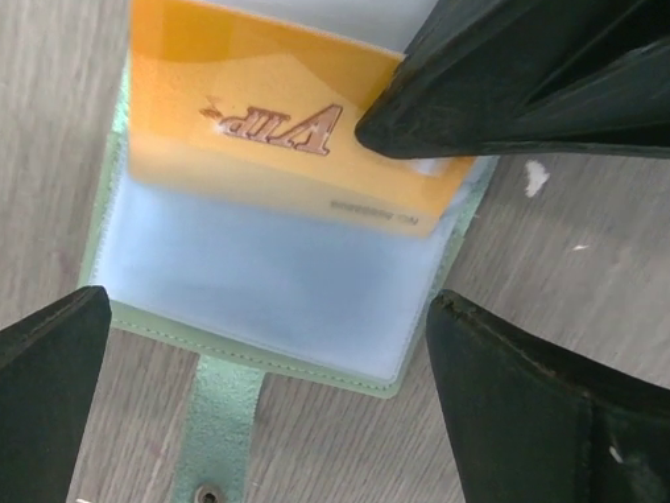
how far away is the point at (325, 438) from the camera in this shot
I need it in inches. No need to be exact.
8
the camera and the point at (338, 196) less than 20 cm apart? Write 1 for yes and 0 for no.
1
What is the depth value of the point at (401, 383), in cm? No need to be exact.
19
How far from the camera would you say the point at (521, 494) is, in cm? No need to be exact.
10
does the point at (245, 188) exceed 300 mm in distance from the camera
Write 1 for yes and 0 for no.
0
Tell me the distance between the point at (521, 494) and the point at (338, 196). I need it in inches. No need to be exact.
3
